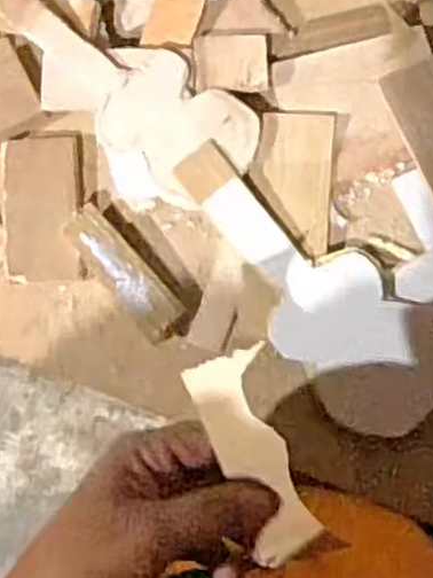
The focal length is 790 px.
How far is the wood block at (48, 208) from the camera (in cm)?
49.6
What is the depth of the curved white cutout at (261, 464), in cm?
37.1
